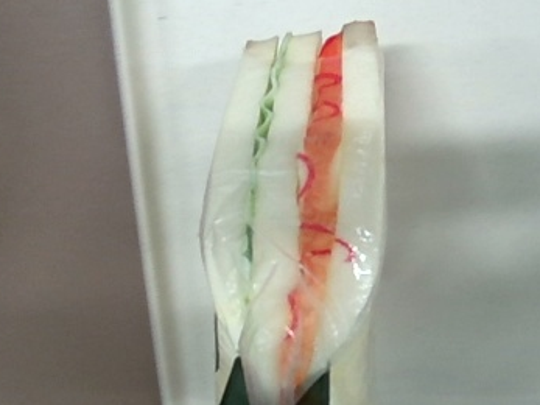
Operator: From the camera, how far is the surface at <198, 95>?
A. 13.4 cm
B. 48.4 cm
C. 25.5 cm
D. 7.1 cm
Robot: C
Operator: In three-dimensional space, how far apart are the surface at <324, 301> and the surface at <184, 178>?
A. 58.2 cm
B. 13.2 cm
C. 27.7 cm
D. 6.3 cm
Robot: B
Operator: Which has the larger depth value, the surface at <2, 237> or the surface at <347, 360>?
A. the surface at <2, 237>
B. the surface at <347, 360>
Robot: A
